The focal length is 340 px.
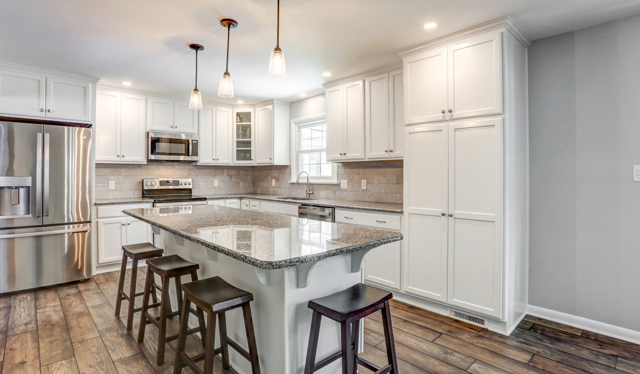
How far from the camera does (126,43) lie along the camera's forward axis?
2.93 m

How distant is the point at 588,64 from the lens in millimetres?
2594

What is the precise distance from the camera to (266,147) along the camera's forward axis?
16.9 ft

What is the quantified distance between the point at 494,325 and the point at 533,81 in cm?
203

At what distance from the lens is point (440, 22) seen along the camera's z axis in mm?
2529

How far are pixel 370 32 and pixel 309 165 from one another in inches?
97.8

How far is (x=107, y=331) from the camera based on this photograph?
8.34 ft

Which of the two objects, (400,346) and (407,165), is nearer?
(400,346)

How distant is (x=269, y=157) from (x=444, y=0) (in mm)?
3370

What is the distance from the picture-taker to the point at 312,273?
1745 mm

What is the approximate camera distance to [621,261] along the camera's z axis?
2.47m

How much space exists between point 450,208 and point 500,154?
0.57 meters

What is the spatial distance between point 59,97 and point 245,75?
2047 mm

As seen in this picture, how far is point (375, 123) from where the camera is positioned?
3.64 meters

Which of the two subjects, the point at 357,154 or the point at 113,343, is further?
the point at 357,154

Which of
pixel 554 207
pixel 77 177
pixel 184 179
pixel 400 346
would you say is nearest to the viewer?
pixel 400 346

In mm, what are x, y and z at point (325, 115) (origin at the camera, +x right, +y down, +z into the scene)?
(72, -966, 4543)

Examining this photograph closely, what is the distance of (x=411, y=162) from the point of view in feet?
9.99

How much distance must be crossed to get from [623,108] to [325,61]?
2.45 meters

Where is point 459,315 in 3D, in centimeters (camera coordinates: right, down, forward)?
(116, 107, 279)

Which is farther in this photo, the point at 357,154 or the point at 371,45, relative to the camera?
the point at 357,154

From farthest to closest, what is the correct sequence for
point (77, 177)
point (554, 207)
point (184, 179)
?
point (184, 179)
point (77, 177)
point (554, 207)

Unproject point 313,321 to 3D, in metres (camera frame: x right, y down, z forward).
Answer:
(-0.03, 0.63, 1.58)
